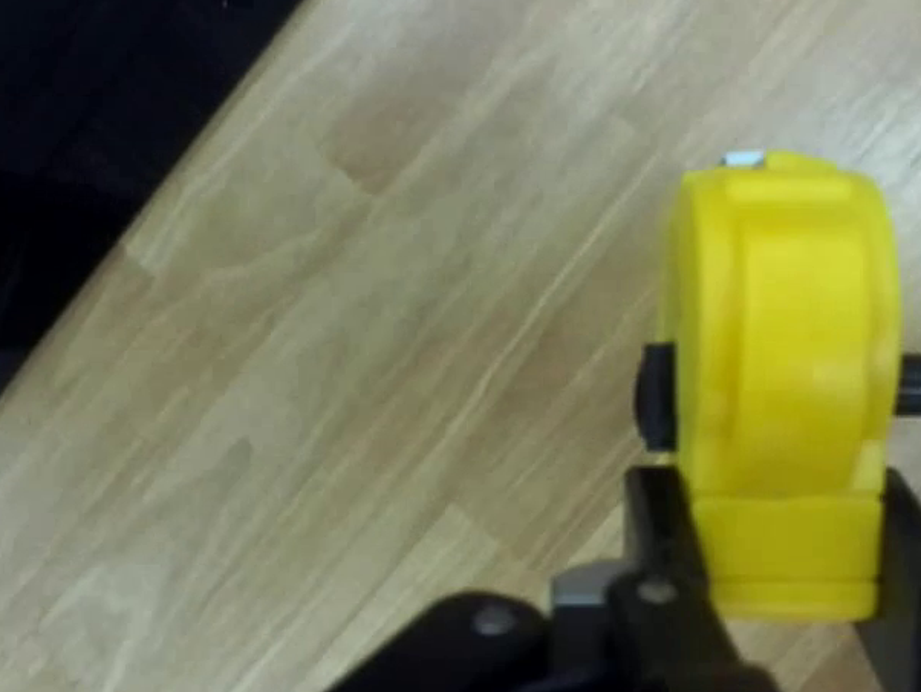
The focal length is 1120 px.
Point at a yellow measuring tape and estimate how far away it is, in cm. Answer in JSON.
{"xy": [790, 342], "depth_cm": 14.5}
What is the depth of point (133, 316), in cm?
25.0
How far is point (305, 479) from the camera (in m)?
0.250
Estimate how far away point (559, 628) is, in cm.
12.8
